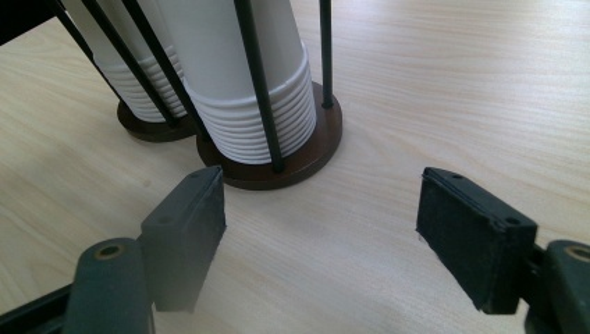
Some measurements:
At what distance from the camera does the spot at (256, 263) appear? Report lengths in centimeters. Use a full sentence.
Relative to the camera, the spot at (256, 263) sits at a depth of 16.9cm.
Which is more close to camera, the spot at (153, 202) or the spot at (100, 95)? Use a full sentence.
Looking at the spot at (153, 202) and the spot at (100, 95), the camera sits closer to the spot at (153, 202).
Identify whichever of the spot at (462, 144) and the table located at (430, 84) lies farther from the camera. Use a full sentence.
Of the pair the spot at (462, 144) and the table located at (430, 84), the one farther out is the table located at (430, 84).
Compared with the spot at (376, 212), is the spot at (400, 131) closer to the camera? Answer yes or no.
No
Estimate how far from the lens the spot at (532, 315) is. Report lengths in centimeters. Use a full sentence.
The distance between the lens and the spot at (532, 315) is 6.5cm.
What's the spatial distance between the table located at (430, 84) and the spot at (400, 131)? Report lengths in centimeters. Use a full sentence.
The table located at (430, 84) and the spot at (400, 131) sit about 5.8cm from each other.
